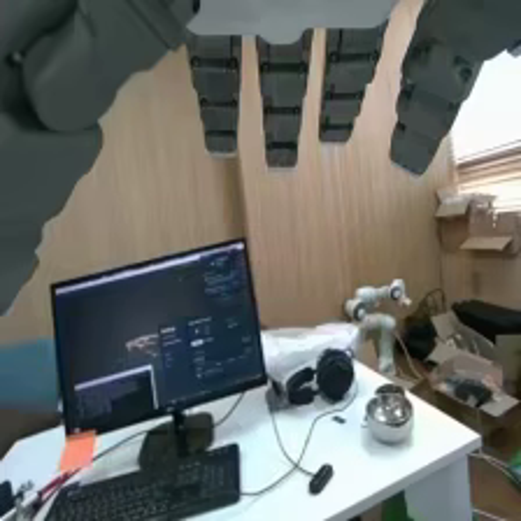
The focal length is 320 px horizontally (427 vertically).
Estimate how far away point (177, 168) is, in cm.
249.5
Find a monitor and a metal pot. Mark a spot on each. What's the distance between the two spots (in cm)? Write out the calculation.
Monitor: at (163, 338), depth ≈ 87.5 cm
Metal pot: at (389, 415), depth ≈ 75.1 cm
Difference in the image plane ≈ 58.4 cm
Depth difference = 87.5 − 75.1 = 12.4 cm
Distance = √(difference in the image plane² + depth difference²) = √(58.4² + 12.4²) = 59.7 cm
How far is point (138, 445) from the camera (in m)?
0.908
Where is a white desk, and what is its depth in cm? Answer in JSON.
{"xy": [347, 470], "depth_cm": 68.5}
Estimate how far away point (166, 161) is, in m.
2.464
